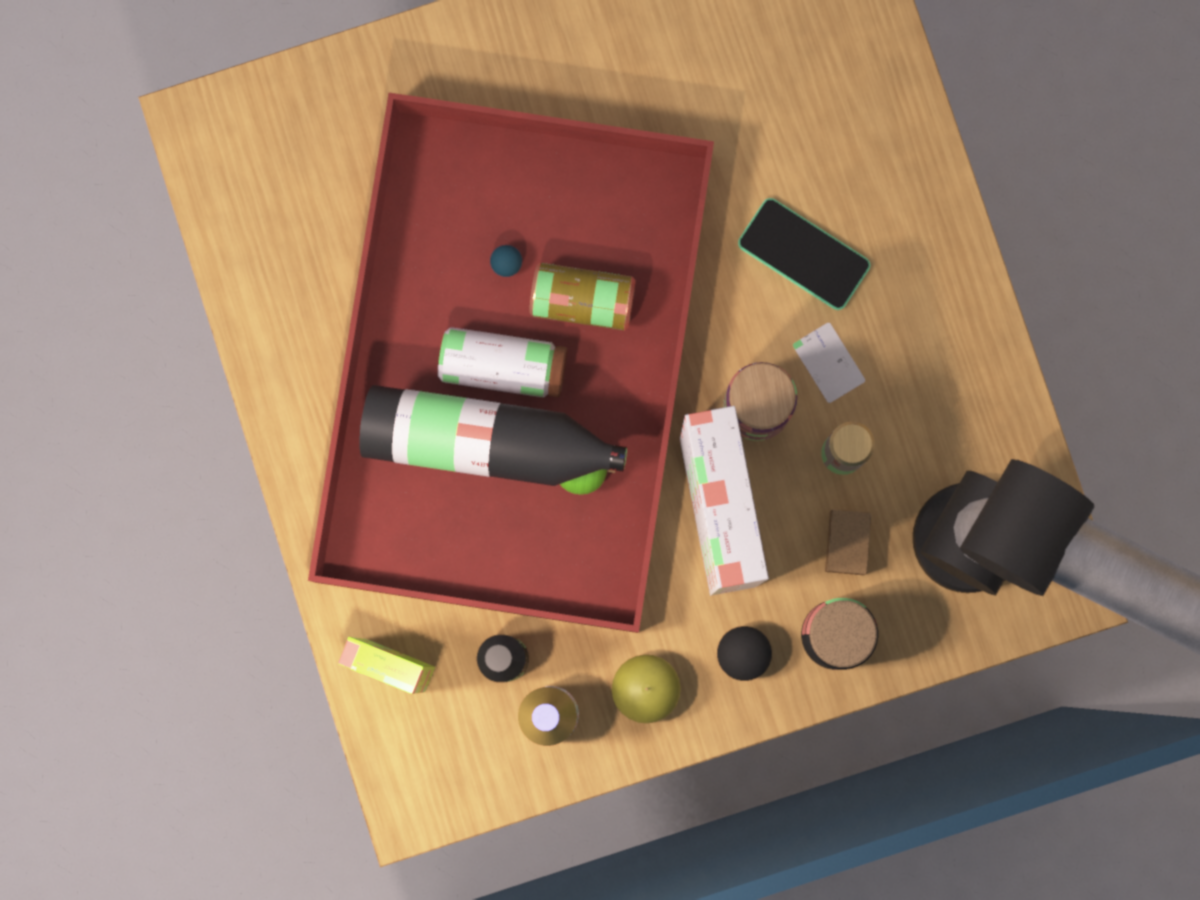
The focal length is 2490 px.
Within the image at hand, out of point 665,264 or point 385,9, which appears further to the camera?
point 385,9

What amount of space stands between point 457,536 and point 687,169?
536 millimetres

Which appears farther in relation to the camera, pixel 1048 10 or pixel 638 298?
pixel 1048 10

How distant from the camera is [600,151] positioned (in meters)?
3.090

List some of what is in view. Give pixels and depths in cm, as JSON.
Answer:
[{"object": "bottle", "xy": [502, 658], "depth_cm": 286.0}]

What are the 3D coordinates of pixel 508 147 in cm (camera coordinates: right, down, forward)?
(-11.4, -37.5, 309.2)

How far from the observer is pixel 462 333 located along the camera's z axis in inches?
118.74

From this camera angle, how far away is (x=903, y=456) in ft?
10.024

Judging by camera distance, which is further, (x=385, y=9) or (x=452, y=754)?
(x=385, y=9)

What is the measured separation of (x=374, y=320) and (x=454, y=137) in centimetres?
24.9

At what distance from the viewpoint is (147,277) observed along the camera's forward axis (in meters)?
3.849

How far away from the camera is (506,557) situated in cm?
304.7

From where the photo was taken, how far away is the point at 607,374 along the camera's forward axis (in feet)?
10.057

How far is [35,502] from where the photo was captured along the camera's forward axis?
3.821 m

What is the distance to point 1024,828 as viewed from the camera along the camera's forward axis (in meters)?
3.760

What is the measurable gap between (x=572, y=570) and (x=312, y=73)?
0.700 m

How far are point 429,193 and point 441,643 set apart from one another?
556 millimetres

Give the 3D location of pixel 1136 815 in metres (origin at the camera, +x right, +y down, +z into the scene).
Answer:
(0.810, 0.552, 3.760)
